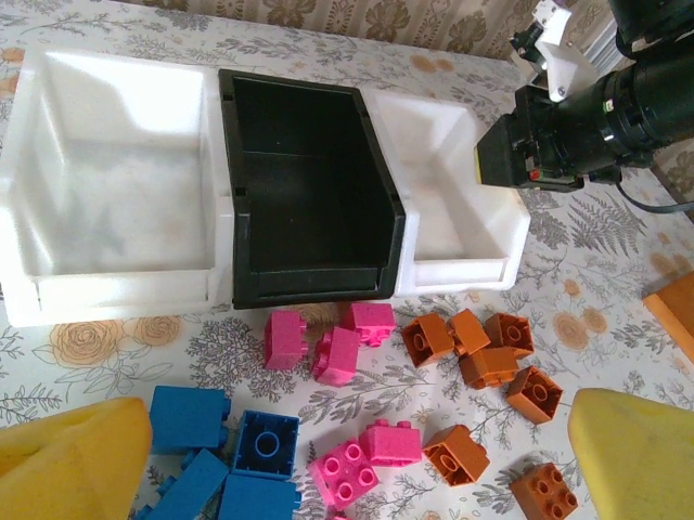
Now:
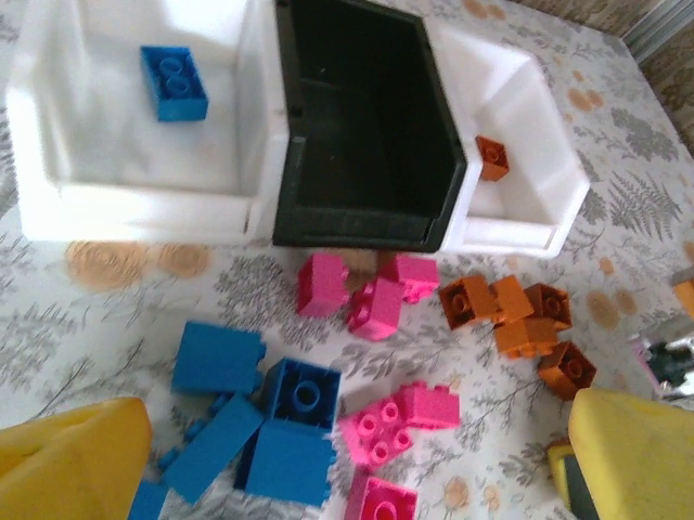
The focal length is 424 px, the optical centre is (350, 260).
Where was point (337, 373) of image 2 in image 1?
[296, 420]
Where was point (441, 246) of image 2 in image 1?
[395, 291]
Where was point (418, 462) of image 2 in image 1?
[389, 499]
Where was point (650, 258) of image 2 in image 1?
[616, 274]
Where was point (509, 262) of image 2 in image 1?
[471, 296]
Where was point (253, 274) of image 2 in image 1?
[221, 336]
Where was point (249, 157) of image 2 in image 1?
[210, 232]
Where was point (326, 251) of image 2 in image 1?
[288, 308]
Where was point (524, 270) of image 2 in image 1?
[486, 301]
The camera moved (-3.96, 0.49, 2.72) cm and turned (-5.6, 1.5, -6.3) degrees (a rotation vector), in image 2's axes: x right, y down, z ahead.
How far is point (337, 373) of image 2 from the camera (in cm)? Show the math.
Same point in image 1: (296, 420)
Lens distortion: small
Without the rotation = (296, 420) rotated by (5.6, -1.5, 6.3) degrees = (272, 368)
Parallax in x = 272 - 337 = -65 px
Pixels from centre = 272 - 350 = -78 px
Depth = (focal length * move right - pixels from centre * move ahead) / parallax = (424 * (-3.96) - (-78) * 2.72) / (-65) = (-1679.04 - (-212.16)) / (-65) = -1466.88 / (-65) = 22.6 cm
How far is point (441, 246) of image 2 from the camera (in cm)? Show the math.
Same point in image 1: (395, 291)
Lens distortion: small
Without the rotation = (395, 291) rotated by (5.6, -1.5, 6.3) degrees = (382, 254)
Parallax in x = 382 - 441 = -59 px
Pixels from centre = 382 - 350 = 32 px
Depth = (focal length * move right - pixels from centre * move ahead) / parallax = (424 * (-3.96) - 32 * 2.72) / (-59) = (-1679.04 - 87.04) / (-59) = -1766.08 / (-59) = 29.9 cm
